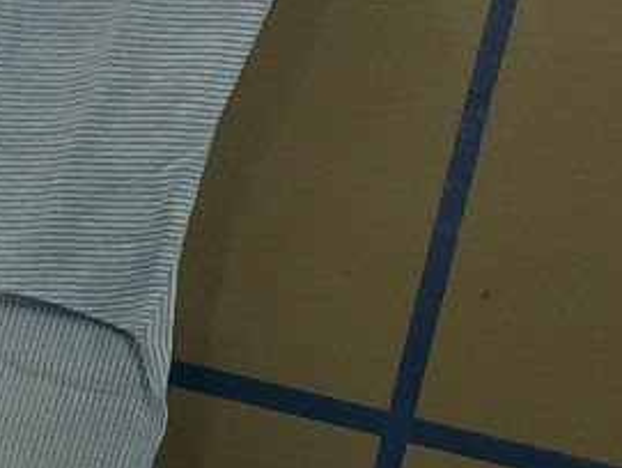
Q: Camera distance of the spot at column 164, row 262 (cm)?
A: 39.3
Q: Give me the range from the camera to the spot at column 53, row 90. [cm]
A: 40.1
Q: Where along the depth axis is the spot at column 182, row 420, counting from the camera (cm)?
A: 40.0
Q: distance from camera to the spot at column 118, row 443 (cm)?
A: 39.6
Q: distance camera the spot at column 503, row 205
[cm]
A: 41.0
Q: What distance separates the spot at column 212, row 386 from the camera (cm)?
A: 40.1
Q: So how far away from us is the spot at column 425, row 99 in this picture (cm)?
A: 41.1
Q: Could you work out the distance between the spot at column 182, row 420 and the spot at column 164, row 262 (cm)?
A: 6.1
